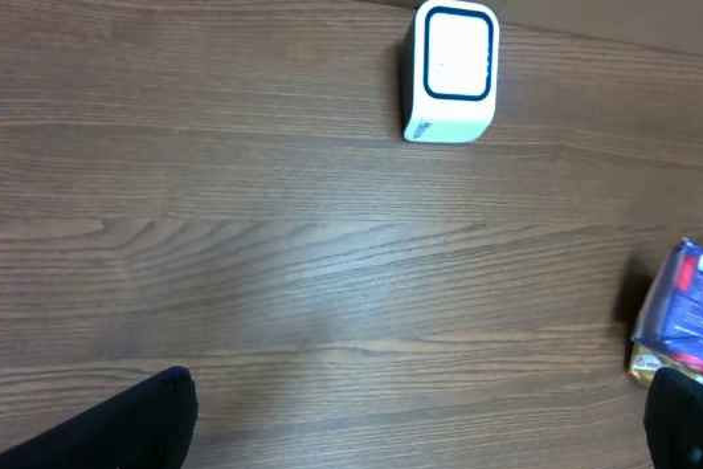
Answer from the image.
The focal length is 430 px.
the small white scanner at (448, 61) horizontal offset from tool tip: 3.2 cm right
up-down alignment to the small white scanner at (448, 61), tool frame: 4.4 cm up
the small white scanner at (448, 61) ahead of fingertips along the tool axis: 38.3 cm
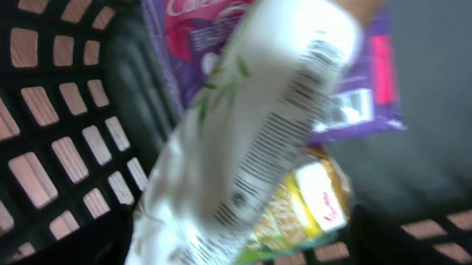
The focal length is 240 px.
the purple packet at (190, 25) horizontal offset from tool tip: 2.4 cm left
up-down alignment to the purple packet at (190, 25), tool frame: 6.8 cm up
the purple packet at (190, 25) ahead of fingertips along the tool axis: 7.0 cm
